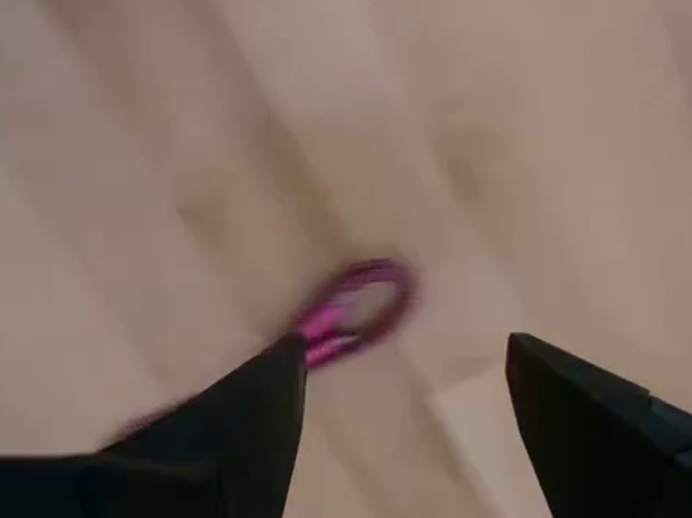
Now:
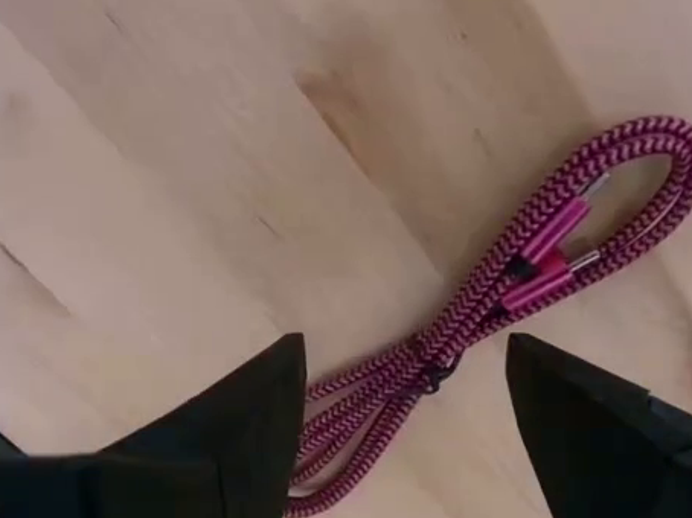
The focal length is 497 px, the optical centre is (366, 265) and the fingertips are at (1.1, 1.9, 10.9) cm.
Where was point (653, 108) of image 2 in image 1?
[394, 243]
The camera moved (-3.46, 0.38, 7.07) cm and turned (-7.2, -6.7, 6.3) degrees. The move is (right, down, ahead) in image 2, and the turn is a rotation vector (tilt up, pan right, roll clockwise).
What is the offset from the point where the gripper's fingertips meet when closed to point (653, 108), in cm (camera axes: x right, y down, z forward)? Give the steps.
In image 1: (394, 243)
Lens distortion: small
With the camera's turn undone = (394, 243) rotated by (7.2, 6.7, -6.3) degrees = (448, 173)
Parallax in x = 448 - 653 = -205 px
Pixels from centre = 448 - 366 = 82 px
Depth = (focal length · move right - pixels from centre · move ahead) / parallax = (497 · (-3.46) - 82 · 7.07) / (-205) = (-1719.62 - 579.74) / (-205) = -2299.36 / (-205) = 11.2 cm
Right of the camera = (x - centre x) · depth / focal length = (653 - 366) · 11.2 / 497 = 6.5 cm
Down from the camera = (y - centre y) · depth / focal length = (108 - 265) · 11.2 / 497 = -3.5 cm
From the fingertips = (right, down, depth) - fingertips = (6.5, -3.5, 11.2) - (1.1, 1.9, 10.9) = (5.4, -5.4, 0.3) cm
Between the fingers? no
